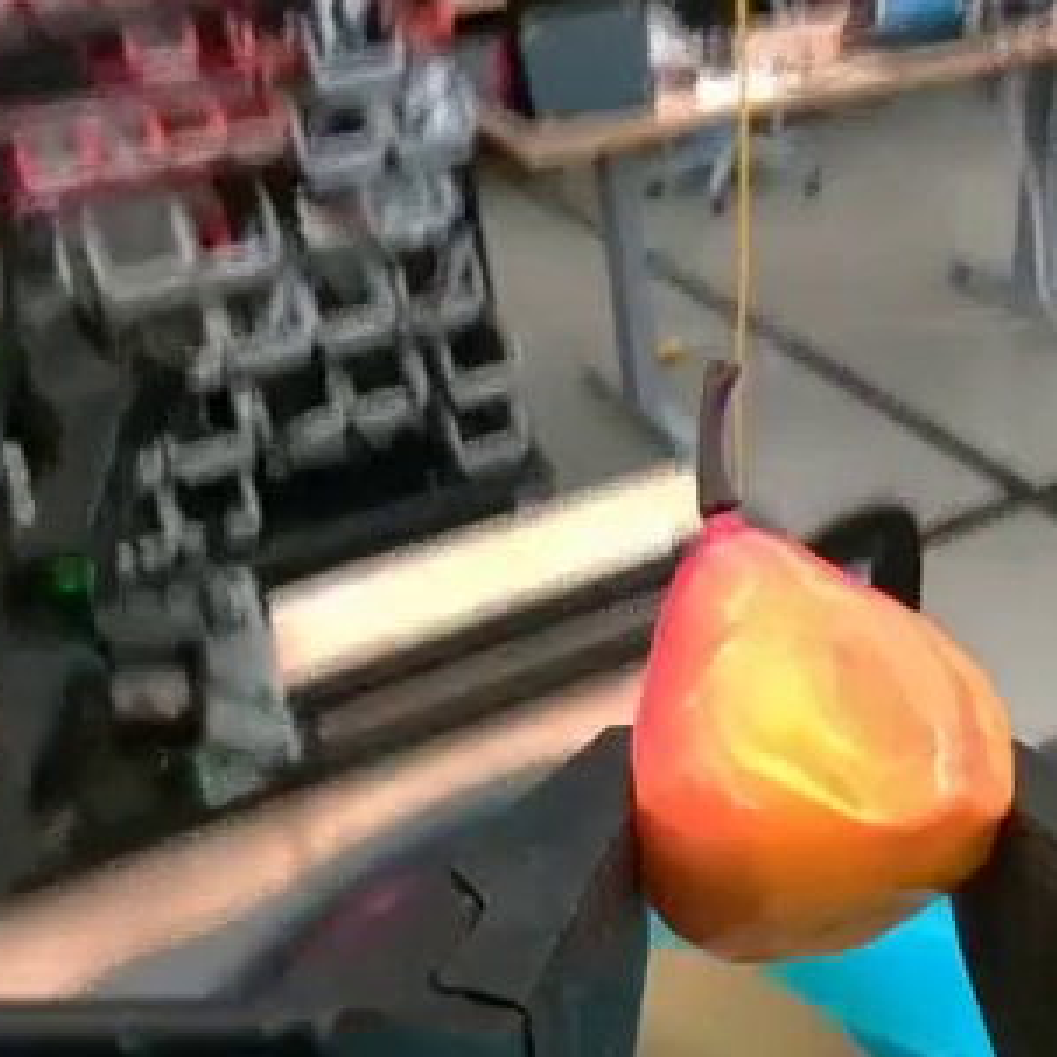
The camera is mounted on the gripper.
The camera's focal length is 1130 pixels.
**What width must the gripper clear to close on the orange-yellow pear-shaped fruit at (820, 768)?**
Approximately 3.0 centimeters

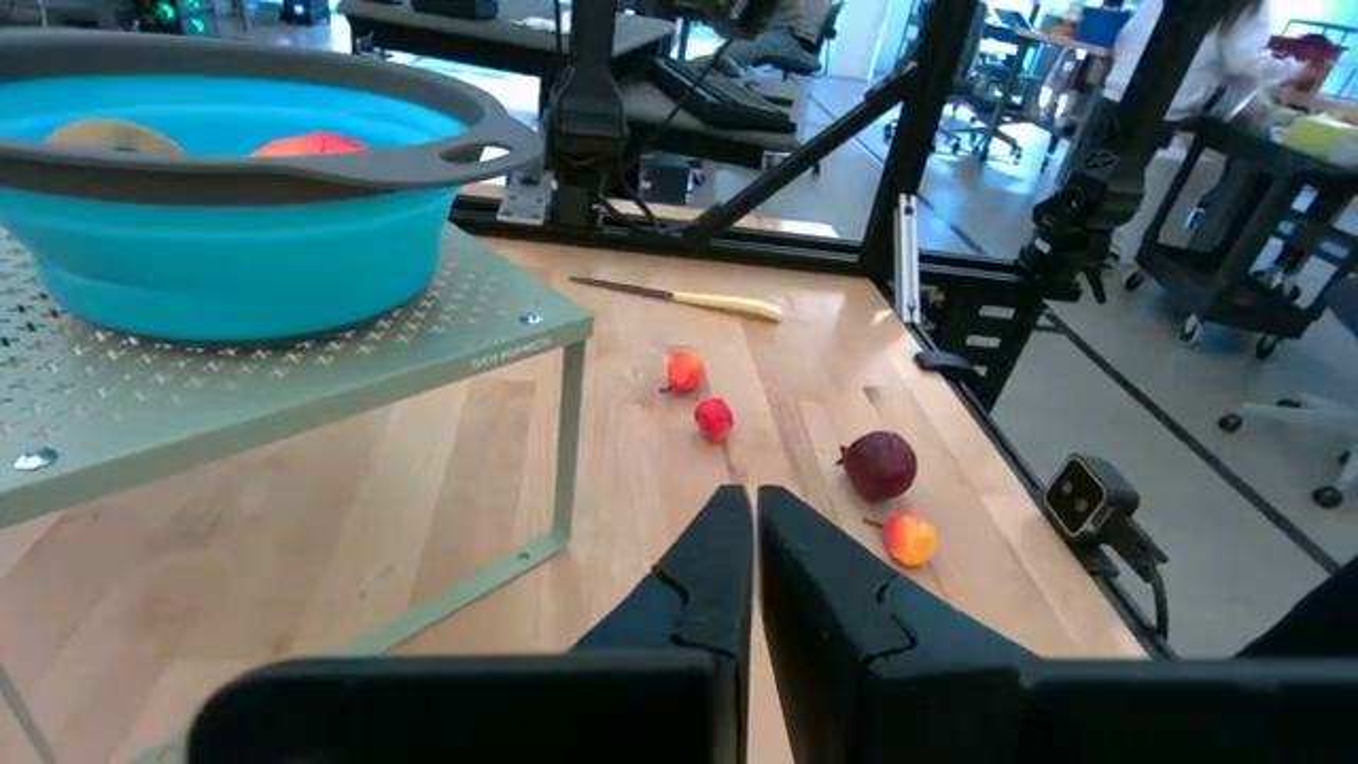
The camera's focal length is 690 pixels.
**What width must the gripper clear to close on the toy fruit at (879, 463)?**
Approximately 4.6 centimeters

